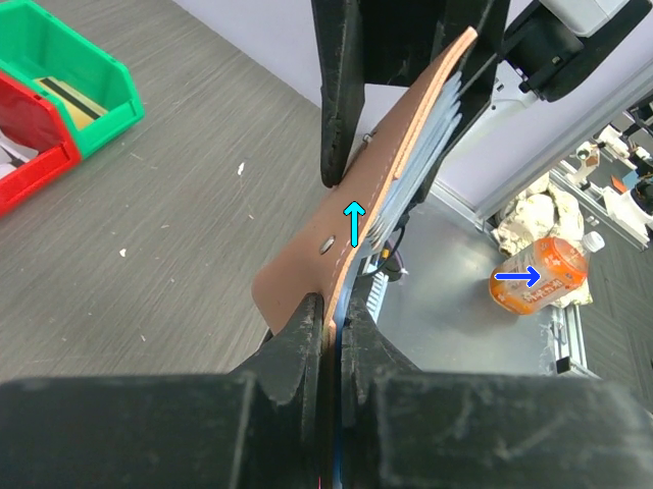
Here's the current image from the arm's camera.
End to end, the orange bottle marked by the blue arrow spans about 0.203 m.
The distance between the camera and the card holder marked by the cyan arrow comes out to 0.140 m.
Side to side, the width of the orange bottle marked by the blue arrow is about 0.106 m.
